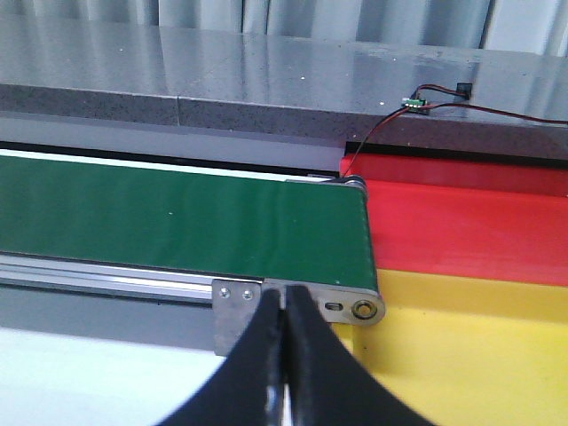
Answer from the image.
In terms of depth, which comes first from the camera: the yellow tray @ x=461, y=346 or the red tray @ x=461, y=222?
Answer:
The yellow tray.
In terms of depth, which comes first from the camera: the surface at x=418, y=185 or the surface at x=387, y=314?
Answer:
The surface at x=387, y=314.
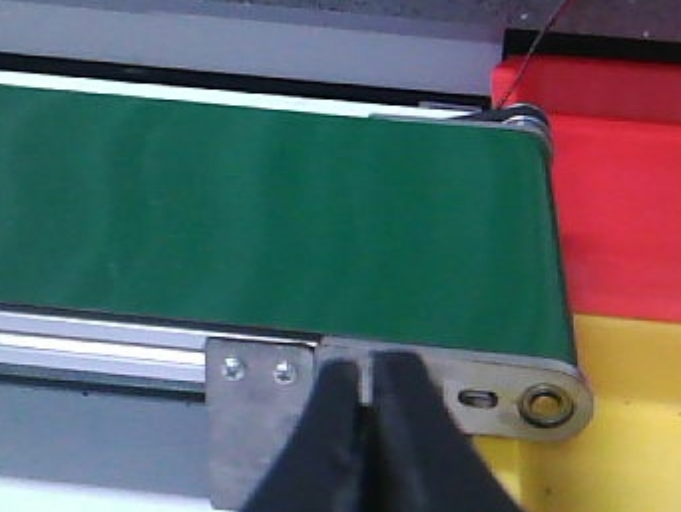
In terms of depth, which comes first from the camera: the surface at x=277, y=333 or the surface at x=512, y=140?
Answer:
The surface at x=277, y=333.
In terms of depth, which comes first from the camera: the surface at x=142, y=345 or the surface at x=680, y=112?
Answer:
The surface at x=142, y=345.
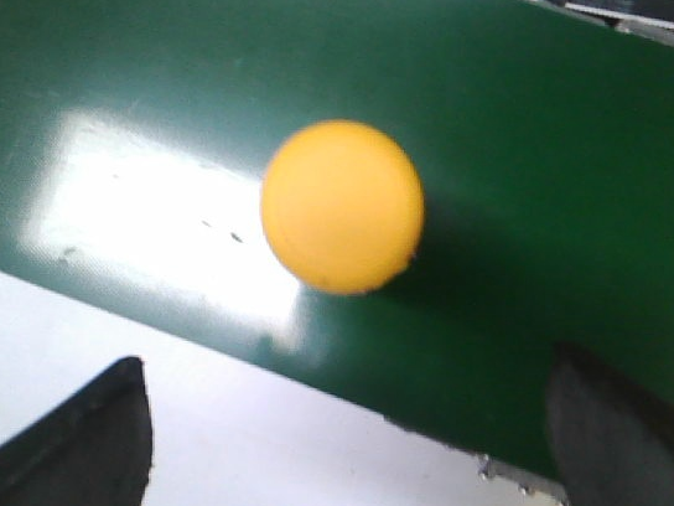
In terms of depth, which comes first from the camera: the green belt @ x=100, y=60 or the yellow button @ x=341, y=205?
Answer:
The yellow button.
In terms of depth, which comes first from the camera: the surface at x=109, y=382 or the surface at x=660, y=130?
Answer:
The surface at x=109, y=382.
